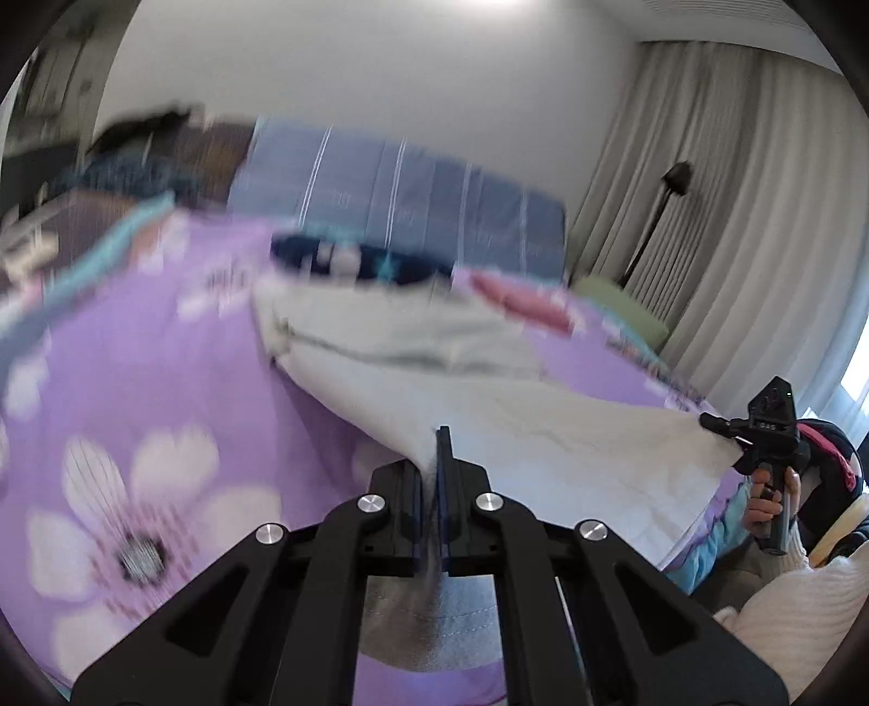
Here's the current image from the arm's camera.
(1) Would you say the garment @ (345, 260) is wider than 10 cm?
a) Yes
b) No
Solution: b
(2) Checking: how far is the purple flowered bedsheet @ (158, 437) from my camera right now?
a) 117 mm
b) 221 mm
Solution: b
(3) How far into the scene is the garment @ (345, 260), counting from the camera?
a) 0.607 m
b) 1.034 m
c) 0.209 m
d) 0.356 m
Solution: a
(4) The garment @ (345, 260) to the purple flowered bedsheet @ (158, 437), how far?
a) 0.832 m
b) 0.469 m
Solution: b
